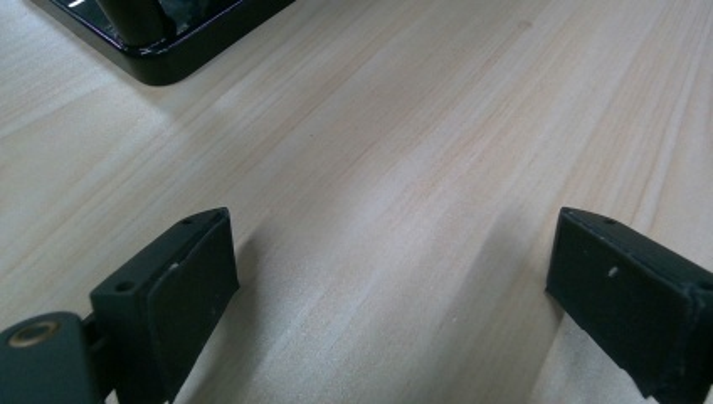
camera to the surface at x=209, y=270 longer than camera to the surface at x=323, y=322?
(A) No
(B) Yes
A

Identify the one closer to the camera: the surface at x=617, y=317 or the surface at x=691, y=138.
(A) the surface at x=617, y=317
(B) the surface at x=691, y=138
A

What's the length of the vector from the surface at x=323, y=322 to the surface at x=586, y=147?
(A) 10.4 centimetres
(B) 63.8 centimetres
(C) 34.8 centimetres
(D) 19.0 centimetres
A

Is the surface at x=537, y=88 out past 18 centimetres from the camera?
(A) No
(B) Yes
A

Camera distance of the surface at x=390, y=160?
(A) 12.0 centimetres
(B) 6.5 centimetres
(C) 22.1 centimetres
A

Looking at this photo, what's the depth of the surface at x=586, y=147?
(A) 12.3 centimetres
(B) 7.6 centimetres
A

